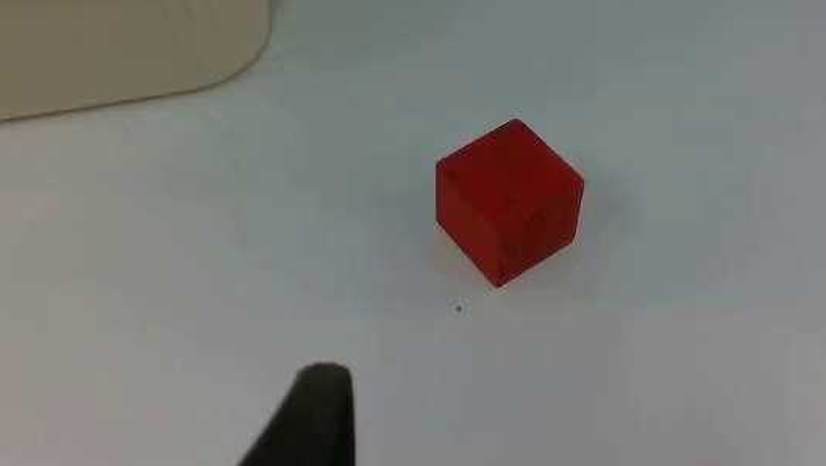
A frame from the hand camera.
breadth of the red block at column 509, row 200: 6.9 centimetres
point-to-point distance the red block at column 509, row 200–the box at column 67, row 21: 23.7 centimetres
